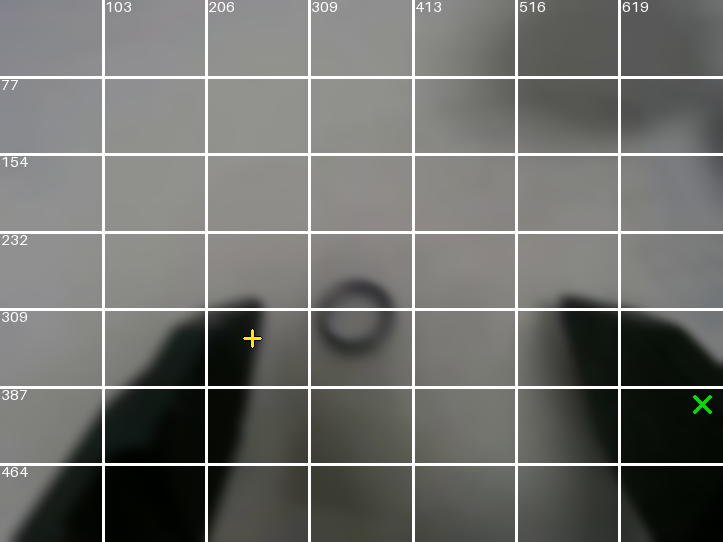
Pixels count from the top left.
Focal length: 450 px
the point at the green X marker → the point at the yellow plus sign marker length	7.6 centimetres
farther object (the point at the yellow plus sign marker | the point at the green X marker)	the point at the yellow plus sign marker
